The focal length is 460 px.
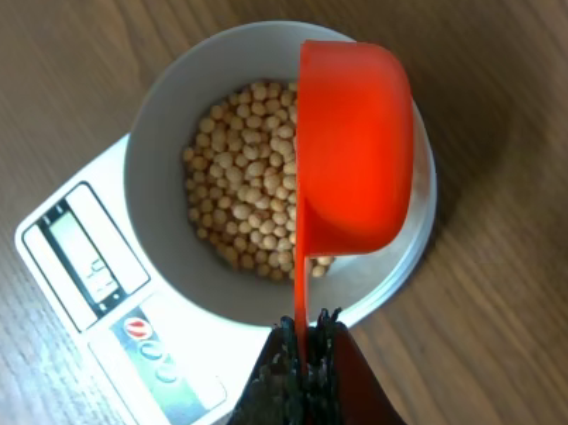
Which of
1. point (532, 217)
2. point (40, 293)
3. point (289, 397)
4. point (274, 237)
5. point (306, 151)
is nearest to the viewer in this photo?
point (289, 397)

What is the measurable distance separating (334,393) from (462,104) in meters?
0.219

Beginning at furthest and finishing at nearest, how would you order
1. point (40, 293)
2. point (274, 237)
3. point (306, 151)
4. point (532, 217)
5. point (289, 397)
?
point (40, 293) > point (532, 217) > point (274, 237) > point (306, 151) > point (289, 397)

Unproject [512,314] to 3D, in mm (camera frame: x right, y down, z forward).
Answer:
(121, 54, 240)

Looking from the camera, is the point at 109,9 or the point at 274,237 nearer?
the point at 274,237

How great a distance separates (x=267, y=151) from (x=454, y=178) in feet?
0.355

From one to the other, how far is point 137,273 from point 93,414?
9.3cm

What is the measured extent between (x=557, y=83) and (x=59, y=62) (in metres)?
0.290

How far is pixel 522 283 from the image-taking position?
0.786 feet

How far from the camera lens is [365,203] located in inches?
4.37

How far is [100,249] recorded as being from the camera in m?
0.252

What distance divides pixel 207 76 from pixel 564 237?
0.199m

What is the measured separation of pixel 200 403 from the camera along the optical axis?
24.1cm

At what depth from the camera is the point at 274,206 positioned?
0.206 m

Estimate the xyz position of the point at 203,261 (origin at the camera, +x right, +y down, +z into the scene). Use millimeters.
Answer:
(-36, 22, 206)

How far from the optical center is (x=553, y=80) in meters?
0.241

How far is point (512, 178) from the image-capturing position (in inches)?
9.53

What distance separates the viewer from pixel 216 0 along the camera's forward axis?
0.269 m

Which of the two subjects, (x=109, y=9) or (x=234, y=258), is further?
(x=109, y=9)

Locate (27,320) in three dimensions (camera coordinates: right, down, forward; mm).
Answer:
(-154, 65, 279)

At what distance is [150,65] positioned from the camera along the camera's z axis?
0.273 m

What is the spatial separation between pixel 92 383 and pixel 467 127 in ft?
0.849

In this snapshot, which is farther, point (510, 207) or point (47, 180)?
point (47, 180)
